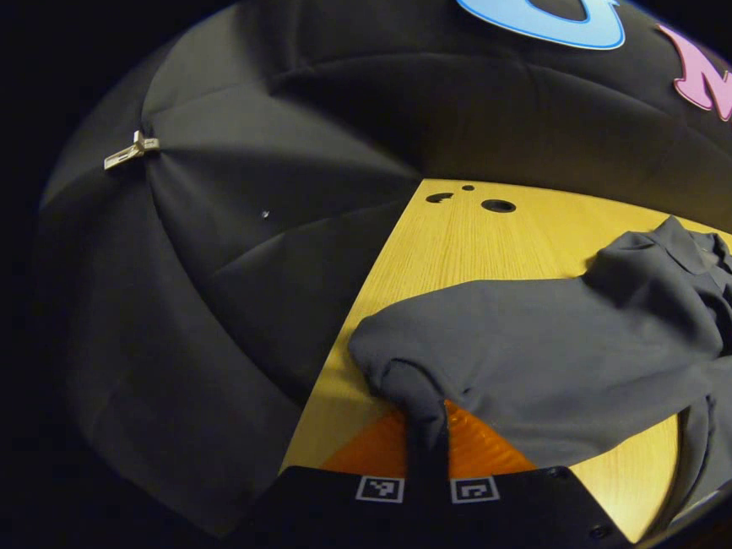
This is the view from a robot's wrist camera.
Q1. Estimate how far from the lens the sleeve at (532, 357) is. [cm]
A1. 14.6 centimetres

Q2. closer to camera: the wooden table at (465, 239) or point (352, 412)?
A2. point (352, 412)

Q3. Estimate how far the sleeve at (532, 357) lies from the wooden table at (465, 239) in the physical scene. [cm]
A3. 18.7 centimetres

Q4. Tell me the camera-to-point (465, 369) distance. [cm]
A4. 14.6 centimetres

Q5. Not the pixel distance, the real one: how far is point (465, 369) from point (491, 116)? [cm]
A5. 43.6 centimetres

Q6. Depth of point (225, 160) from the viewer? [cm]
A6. 35.5 centimetres

